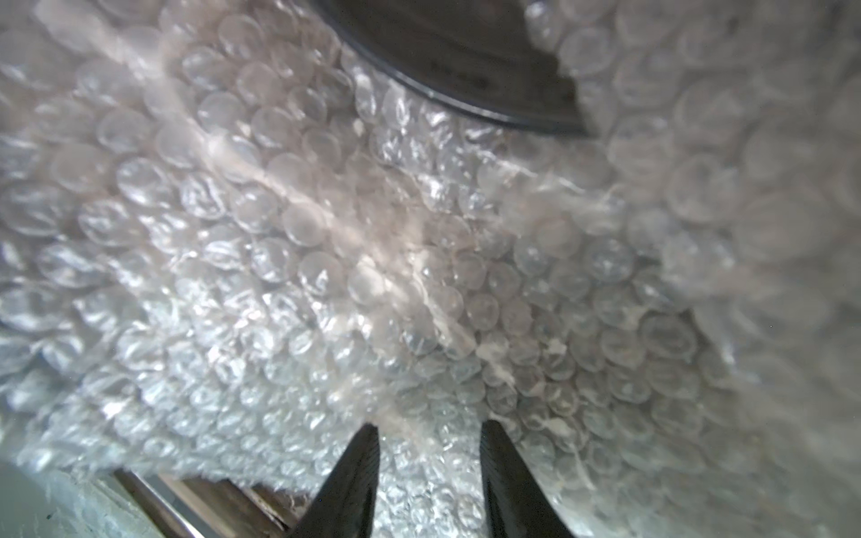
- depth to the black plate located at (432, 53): 6.6 cm
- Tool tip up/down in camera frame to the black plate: up
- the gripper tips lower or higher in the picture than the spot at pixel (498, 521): higher
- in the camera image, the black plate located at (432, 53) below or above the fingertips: above
